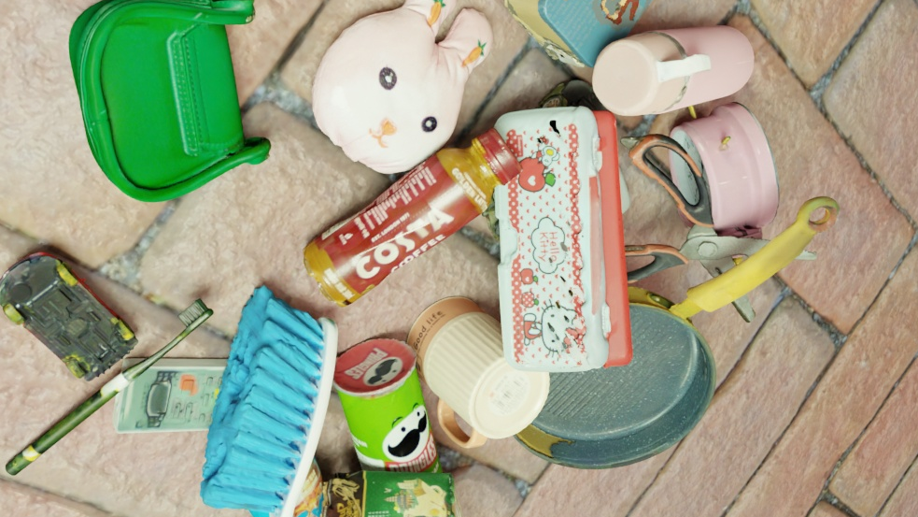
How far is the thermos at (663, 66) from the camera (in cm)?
69.7
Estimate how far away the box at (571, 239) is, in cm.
67.5
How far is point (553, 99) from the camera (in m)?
0.71
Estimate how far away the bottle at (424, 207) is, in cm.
64.6
